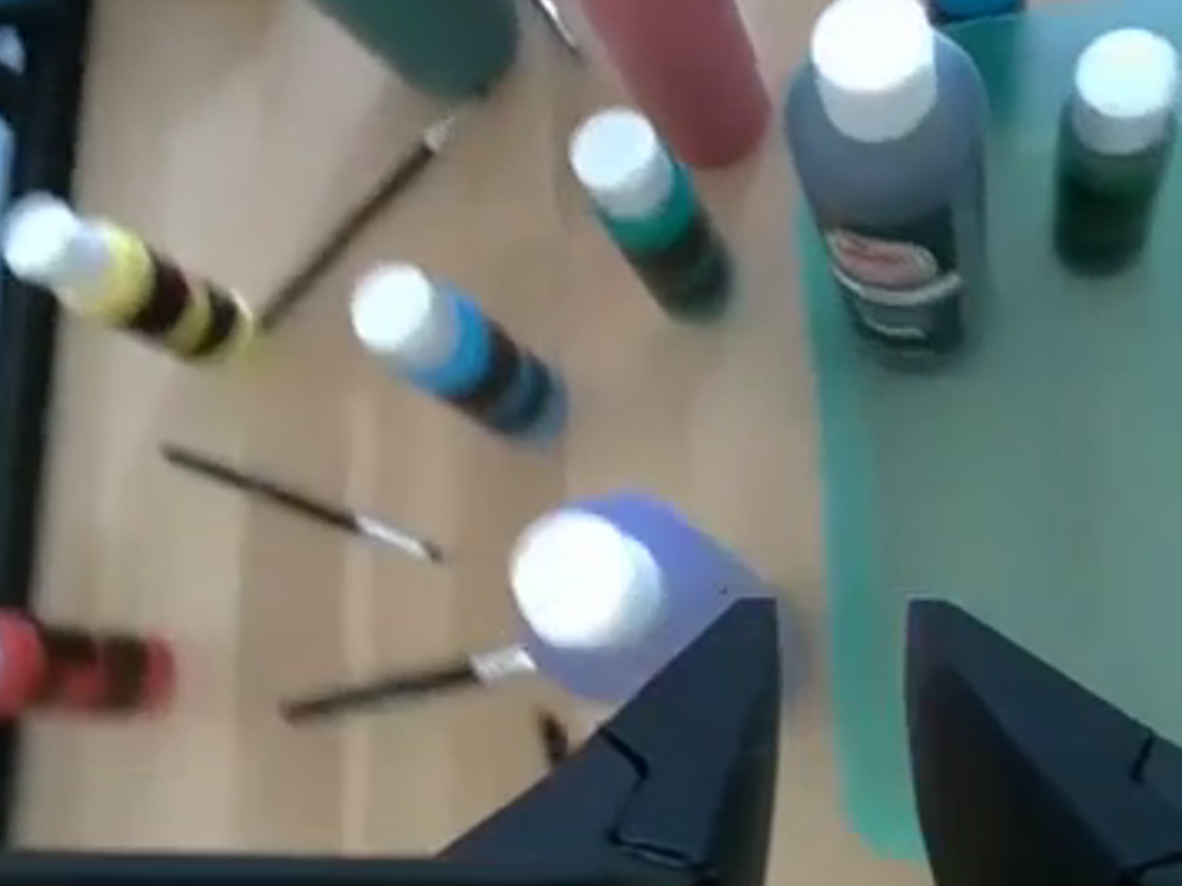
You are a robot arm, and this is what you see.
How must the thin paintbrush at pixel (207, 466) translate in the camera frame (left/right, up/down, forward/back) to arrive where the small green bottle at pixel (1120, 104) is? Right 324 mm, then up 99 mm, then back 154 mm
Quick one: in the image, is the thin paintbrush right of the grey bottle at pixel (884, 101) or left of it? Left
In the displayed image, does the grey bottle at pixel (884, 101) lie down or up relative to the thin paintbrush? Up
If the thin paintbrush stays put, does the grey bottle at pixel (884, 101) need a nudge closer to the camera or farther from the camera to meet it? Farther
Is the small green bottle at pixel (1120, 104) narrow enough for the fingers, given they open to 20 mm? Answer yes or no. No
